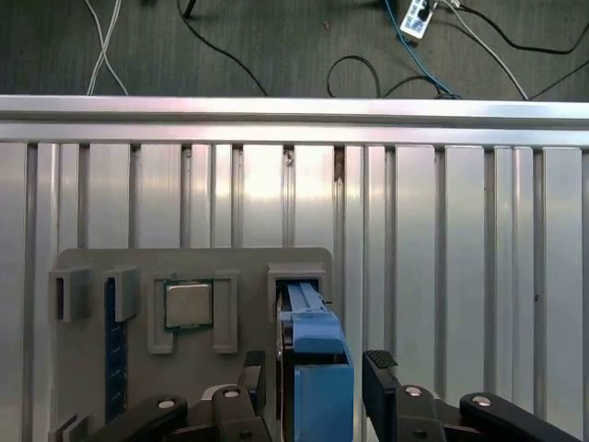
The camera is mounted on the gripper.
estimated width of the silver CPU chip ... 3.2 cm
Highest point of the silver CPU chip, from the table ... 2.1 cm
